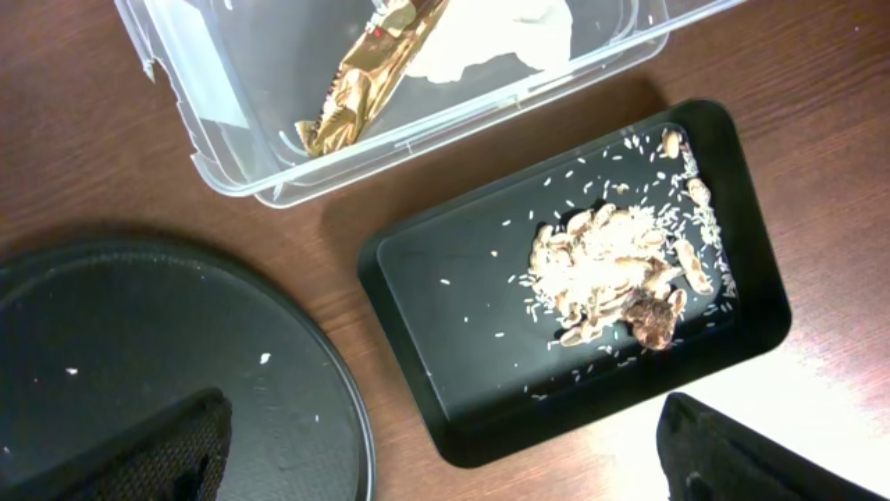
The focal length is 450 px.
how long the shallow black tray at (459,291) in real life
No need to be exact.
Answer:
About 0.27 meters.
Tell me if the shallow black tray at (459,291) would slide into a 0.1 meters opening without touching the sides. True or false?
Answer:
False.
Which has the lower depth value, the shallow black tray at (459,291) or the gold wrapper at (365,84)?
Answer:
The gold wrapper.
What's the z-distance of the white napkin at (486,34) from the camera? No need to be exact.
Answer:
About 0.30 meters.
